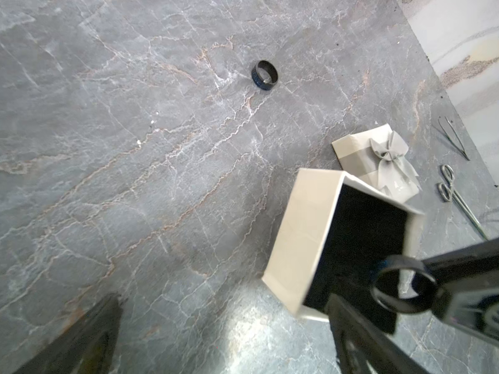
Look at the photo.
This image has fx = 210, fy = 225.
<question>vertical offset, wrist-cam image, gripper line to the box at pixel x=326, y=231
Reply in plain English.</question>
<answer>Go 26 millimeters up.</answer>
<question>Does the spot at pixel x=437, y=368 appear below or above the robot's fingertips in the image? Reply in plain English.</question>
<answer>The spot at pixel x=437, y=368 appears below the robot's fingertips in the image.</answer>
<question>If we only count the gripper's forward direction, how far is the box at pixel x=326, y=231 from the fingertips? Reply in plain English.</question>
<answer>16 millimeters from the fingertips.</answer>
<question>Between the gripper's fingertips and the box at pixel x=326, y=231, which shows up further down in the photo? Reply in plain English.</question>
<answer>In the photo, the gripper's fingertips appear further down.</answer>
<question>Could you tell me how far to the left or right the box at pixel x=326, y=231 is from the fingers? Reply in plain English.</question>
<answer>49 millimeters to the right, roughly.</answer>
